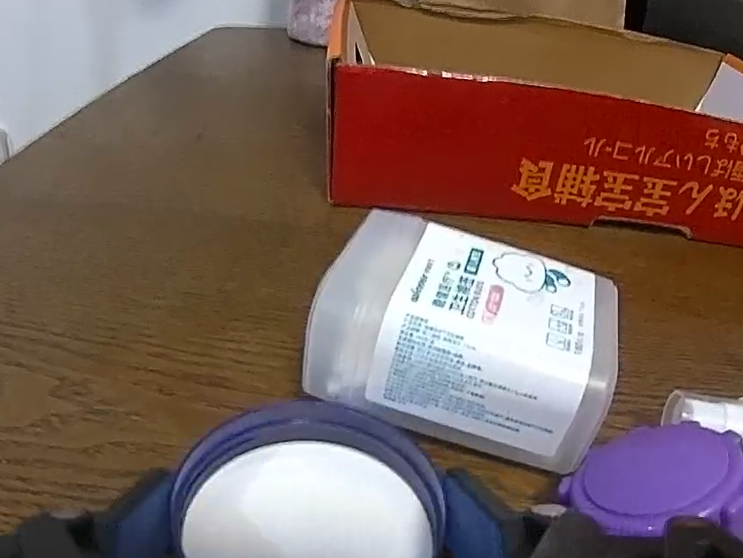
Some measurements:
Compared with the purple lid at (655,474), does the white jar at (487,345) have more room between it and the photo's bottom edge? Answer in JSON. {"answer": "yes"}
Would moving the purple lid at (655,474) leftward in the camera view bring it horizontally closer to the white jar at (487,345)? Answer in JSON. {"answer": "yes"}
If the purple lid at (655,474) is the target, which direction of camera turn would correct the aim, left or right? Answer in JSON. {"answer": "right"}
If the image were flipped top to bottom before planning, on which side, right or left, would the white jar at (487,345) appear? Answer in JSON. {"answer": "right"}
